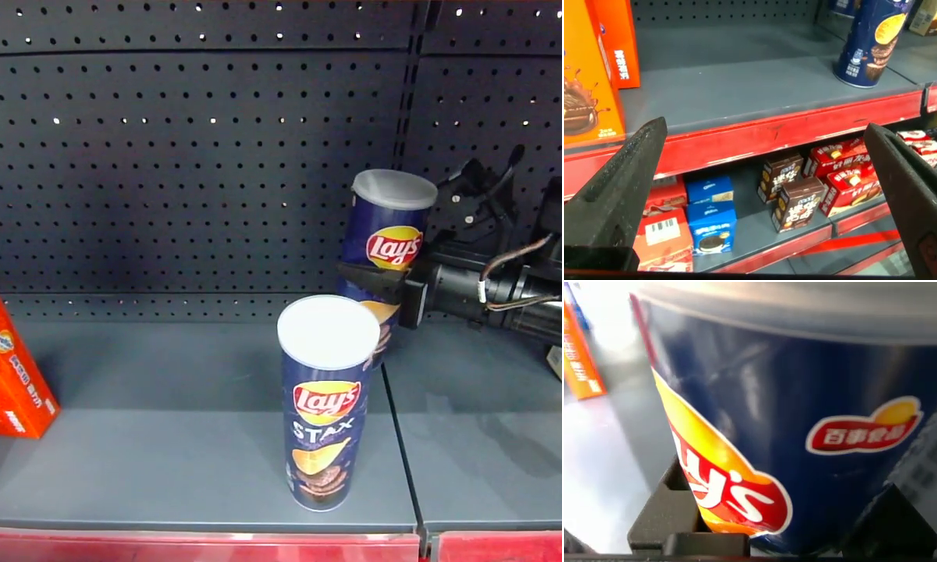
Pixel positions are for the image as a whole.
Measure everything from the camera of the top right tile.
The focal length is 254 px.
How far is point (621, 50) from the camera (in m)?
0.279
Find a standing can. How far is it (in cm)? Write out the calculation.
Pixel: (868, 50)
Opposite edges: (850, 29), (894, 47)
Apparent size = √((894 − 850)² + (47 − 29)²) = 48 px
Real size ≈ 6.4 cm
Depth = focal length × real size ÷ apparent size = 254 × 6.4 ÷ 48 = 33.9 cm
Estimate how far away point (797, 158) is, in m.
0.646
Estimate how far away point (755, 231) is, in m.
0.643
